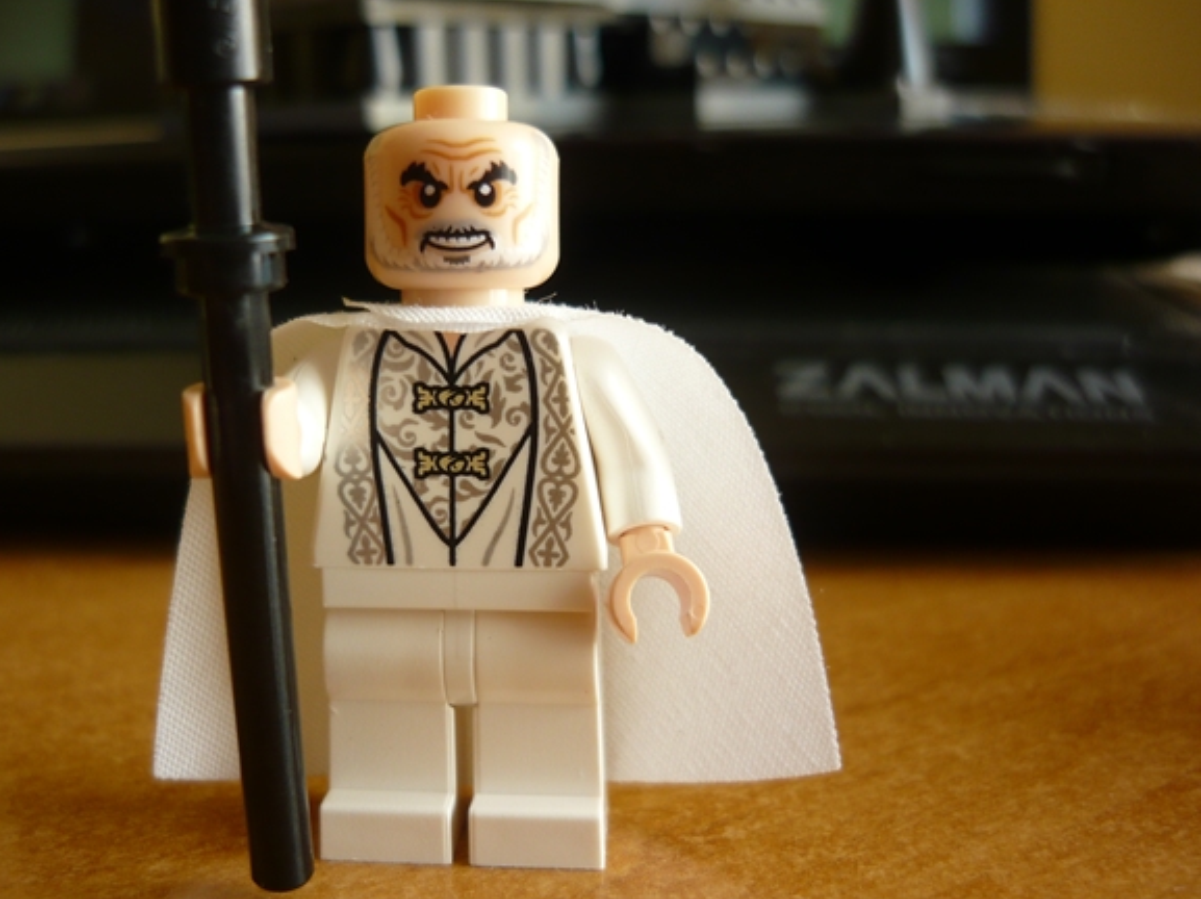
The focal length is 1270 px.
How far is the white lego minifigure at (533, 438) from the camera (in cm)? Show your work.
Opposite edges: (493, 86), (493, 865)
True span ≈ 4.1 cm
Span in the image = 865 − 86 = 779 px
Distance from the camera = focal length × true span / span in the image = 1270 × 4.1 / 779 = 6.7 cm
